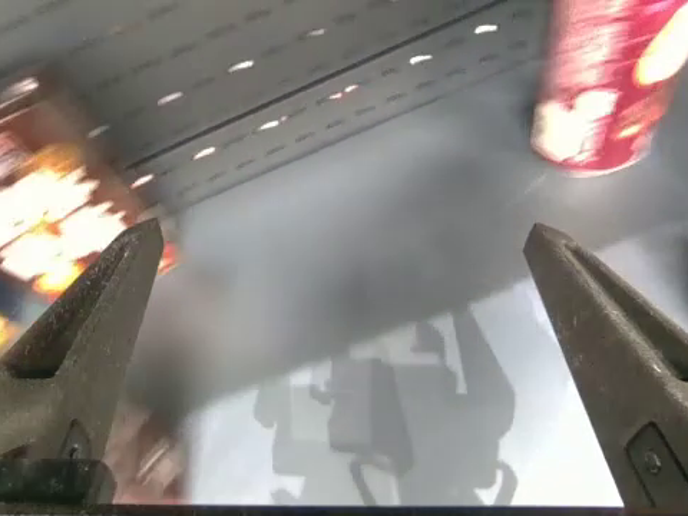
How far off is the back can at column 607, row 72 from whoever took this picture? Report lengths in cm. 24.7
Give me the range from the camera to point column 145, row 80. Report lengths in cm. 27.7
I'd like the distance from the camera to point column 316, row 284. Report lengths in cm. 30.1
Give the 3D distance separating the back can at column 607, row 72 and point column 62, row 446. Report lengths in cm. 27.5
Is it point column 62, row 446 or point column 113, row 290 that's closer to the camera? point column 62, row 446
